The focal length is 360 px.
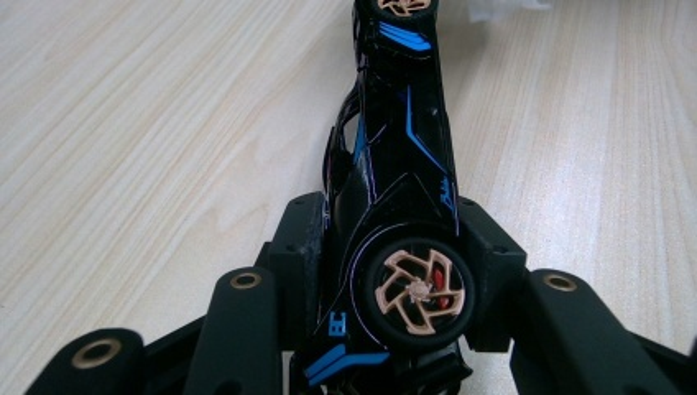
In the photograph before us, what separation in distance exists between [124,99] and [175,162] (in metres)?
0.061

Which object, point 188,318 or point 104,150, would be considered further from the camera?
point 104,150

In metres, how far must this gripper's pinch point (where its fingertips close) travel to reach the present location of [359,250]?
0.034

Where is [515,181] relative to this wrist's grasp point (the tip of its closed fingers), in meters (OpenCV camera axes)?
(0.062, -0.014, 0.038)

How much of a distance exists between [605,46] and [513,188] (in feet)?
0.339

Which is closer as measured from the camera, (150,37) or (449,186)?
(449,186)

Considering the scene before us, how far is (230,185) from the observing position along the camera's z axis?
0.541 ft

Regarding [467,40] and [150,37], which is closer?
[467,40]

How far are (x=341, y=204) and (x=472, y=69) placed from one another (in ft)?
0.432

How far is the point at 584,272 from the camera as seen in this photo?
5.17 inches

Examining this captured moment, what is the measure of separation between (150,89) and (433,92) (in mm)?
176

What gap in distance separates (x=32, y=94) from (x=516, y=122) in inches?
10.61

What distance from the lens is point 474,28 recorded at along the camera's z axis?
0.199 m

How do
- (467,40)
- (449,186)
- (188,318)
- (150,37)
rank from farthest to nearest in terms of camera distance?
(150,37) → (467,40) → (188,318) → (449,186)

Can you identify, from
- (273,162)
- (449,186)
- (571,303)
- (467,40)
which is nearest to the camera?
(571,303)

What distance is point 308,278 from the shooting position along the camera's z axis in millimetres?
76

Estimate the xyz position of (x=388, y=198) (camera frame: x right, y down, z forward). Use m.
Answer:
(0.010, 0.000, 0.086)

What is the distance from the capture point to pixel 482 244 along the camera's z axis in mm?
75

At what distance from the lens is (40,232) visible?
162 mm

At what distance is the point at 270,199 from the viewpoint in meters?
0.159

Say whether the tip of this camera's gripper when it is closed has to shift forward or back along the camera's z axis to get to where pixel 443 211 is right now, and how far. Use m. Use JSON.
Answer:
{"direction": "back", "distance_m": 0.030}

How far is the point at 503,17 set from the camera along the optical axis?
0.202 metres

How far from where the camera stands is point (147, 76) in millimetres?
206

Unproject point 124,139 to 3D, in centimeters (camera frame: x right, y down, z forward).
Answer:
(-11.7, -3.1, 18.5)

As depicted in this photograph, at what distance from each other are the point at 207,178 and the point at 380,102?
4.20 inches

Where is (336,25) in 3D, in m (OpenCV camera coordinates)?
(-0.007, -0.103, 0.212)

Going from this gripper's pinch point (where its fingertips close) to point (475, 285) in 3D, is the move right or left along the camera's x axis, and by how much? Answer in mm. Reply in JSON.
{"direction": "right", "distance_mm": 17}
